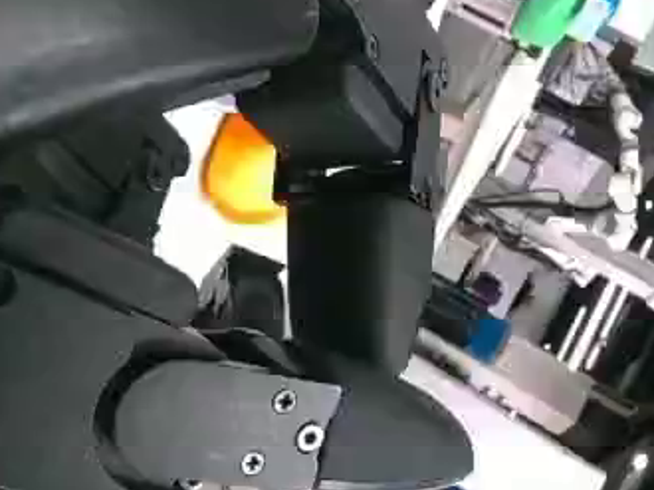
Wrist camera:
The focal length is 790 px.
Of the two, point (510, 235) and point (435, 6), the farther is point (510, 235).
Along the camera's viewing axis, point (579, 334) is 18.6 ft out.
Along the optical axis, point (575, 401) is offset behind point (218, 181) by 16.0 ft.
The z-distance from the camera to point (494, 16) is 3.6 ft.
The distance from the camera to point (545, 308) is 18.3 ft.
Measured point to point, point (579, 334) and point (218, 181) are 18.4 ft apart.
